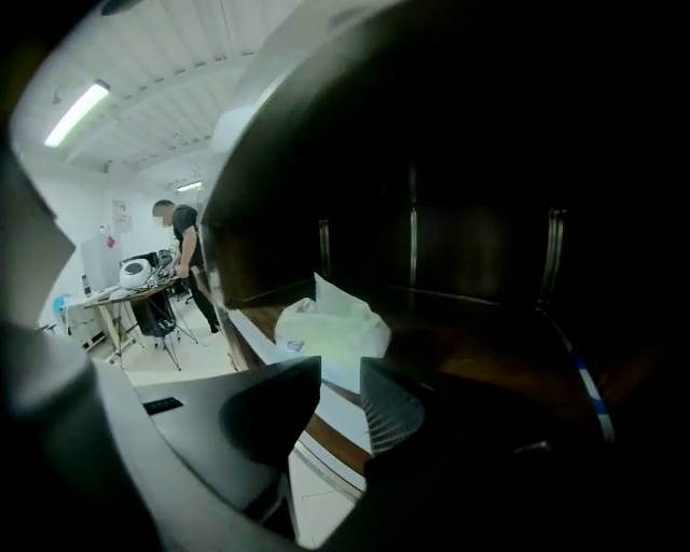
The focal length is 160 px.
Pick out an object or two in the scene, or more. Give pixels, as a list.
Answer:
- person (187, 256)

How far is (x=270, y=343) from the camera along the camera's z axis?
23.4 centimetres

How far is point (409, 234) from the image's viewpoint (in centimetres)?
38.8

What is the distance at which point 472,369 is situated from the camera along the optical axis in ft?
0.51

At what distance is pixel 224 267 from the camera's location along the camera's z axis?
37.3cm

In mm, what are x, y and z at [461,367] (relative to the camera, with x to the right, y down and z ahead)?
(146, 115, 162)

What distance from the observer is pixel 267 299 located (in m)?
0.42

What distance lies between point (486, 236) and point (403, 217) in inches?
7.84

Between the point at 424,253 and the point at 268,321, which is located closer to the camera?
the point at 268,321

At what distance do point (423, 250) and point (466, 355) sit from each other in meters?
0.26

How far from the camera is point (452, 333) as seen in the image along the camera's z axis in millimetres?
227

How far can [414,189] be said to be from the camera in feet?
1.11

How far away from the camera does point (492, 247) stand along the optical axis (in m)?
0.27

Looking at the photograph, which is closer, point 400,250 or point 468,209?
point 468,209

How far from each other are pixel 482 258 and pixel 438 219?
0.427 feet

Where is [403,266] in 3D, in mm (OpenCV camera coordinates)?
(154, -24, 415)

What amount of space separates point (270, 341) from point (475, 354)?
1.014 feet

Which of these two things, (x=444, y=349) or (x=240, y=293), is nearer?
(x=444, y=349)
